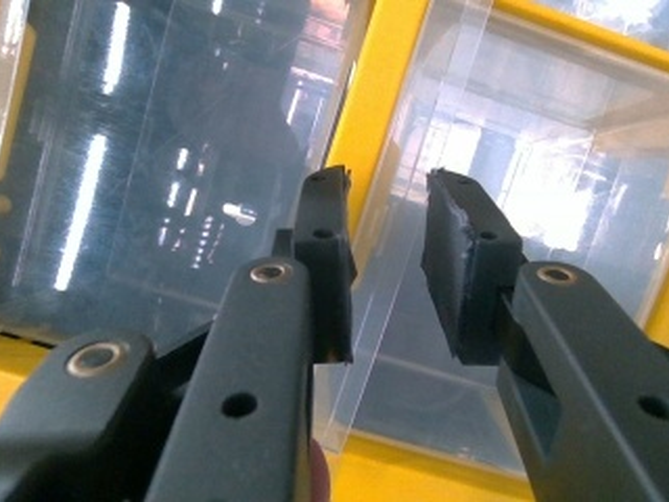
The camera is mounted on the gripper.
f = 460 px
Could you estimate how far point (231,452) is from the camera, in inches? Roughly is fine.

roughly 2 inches

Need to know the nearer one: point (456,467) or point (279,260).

point (279,260)

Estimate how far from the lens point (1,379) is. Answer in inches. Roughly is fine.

roughly 4 inches

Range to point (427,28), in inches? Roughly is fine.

roughly 4 inches

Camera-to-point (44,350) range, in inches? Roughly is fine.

roughly 5 inches

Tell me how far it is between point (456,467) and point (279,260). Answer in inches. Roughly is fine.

roughly 3 inches

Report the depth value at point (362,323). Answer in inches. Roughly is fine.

roughly 4 inches

